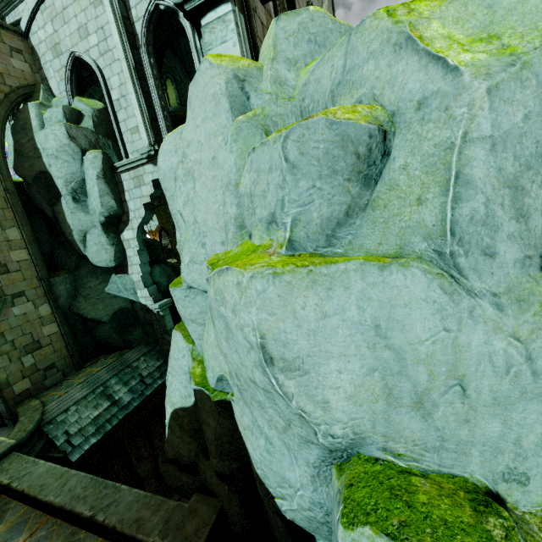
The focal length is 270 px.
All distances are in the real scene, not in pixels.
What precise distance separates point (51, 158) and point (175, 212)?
32.1 ft

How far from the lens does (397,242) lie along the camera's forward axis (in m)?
2.21

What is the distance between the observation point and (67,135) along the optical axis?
36.0ft

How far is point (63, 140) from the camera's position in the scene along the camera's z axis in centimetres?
1101

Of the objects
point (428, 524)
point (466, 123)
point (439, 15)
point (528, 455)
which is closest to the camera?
point (428, 524)

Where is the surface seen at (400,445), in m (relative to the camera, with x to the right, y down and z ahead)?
(1.00, 1.35, 2.09)

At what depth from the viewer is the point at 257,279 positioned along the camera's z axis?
6.93 feet

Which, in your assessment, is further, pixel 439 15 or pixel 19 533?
pixel 19 533

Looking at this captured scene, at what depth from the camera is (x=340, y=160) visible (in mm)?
2291

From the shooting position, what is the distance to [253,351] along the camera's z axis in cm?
222

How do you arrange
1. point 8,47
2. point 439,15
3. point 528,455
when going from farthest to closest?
point 8,47
point 439,15
point 528,455

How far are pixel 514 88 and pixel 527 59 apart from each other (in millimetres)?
205

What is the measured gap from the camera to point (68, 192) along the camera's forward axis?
11516mm

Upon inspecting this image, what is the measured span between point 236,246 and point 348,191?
1838 millimetres

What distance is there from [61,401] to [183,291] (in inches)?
367

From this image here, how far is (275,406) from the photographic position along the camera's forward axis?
2404 millimetres

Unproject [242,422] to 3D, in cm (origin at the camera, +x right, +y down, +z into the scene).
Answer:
(-36, 193, 346)

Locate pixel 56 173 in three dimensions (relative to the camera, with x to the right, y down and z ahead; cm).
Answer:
(-895, -408, 1130)

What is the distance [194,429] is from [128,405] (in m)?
7.45

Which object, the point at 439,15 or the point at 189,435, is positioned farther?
the point at 189,435

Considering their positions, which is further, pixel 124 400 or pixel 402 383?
pixel 124 400

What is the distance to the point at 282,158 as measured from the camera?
2.37 metres

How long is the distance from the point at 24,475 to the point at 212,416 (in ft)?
20.2
